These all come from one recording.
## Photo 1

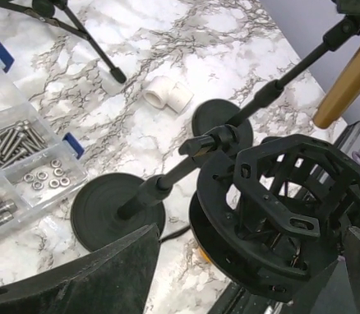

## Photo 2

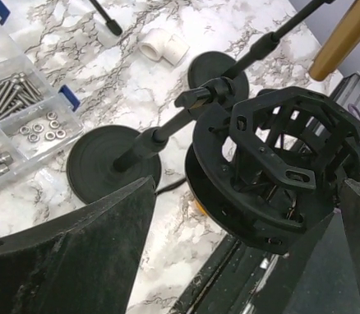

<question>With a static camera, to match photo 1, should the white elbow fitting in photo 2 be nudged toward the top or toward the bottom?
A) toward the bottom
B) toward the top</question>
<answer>A) toward the bottom</answer>
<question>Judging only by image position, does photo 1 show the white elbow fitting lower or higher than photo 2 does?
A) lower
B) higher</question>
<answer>A) lower</answer>
